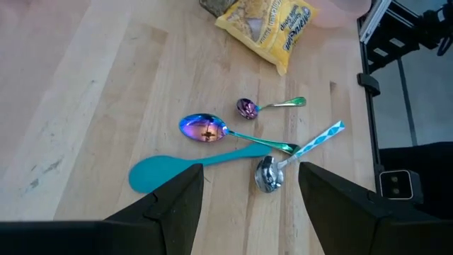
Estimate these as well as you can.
The camera is separated from the teal spoon near (x=158, y=168) by 9.2 inches.
Straight-line range from the fingertips to the ramen packet near (x=266, y=23): 10.8 inches.
Measured sideways from the fingers, the position of the teal spoon near (x=158, y=168) is 3.2 inches to the left.
